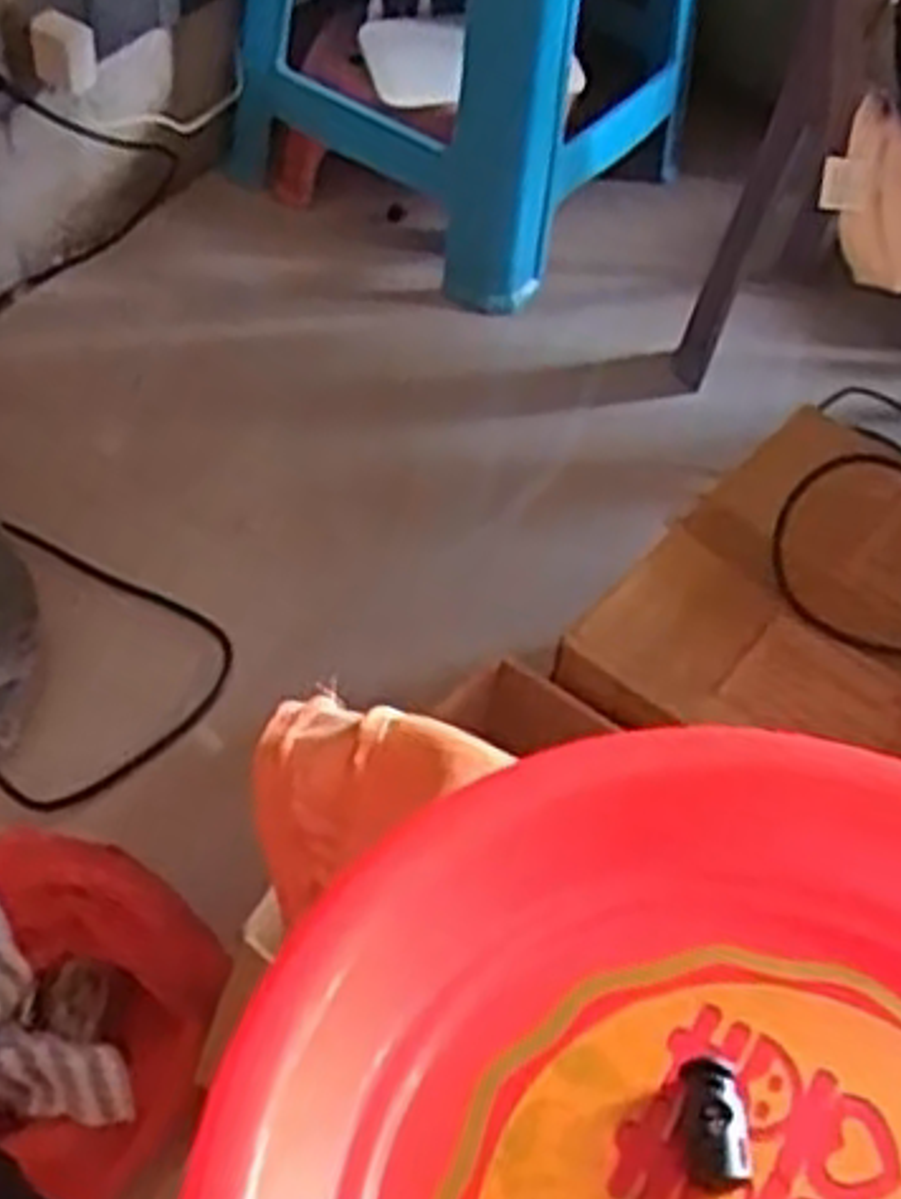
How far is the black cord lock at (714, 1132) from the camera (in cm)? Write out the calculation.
Edges: (706, 1054), (718, 1193)
Real size: about 3.2 cm
Apparent size = sqrt((718 - 706)^2 + (1193 - 1054)^2) = 140 px
Focal length: about 1480 px
Depth = focal length * real size / apparent size = 1480 * 3.2 / 140 = 33.8 cm
